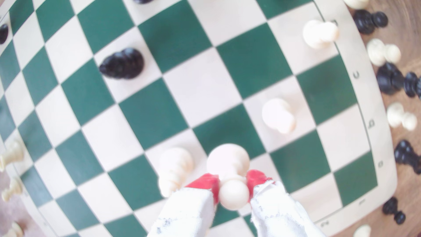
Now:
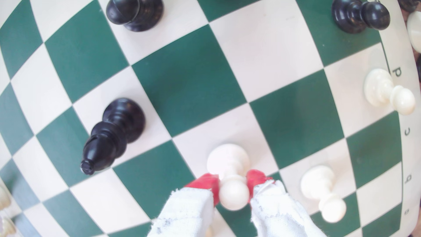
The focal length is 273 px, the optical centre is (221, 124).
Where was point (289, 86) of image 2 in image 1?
[242, 34]
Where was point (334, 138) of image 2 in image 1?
[284, 74]
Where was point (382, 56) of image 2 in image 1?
[318, 12]
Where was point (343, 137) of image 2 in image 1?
[292, 74]
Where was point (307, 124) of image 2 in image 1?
[259, 62]
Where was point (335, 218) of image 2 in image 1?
[287, 126]
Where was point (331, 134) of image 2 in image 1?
[281, 70]
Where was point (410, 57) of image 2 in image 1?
[344, 11]
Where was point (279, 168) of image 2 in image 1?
[241, 99]
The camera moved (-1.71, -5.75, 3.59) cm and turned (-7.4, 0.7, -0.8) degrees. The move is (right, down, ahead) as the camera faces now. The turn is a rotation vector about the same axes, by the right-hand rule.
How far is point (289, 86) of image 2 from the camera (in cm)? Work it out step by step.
In image 1: (242, 34)
Lens distortion: too large to triangulate
Estimated depth: about 11.2 cm
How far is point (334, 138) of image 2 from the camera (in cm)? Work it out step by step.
In image 1: (284, 74)
Lens distortion: too large to triangulate
Estimated depth: about 12.1 cm
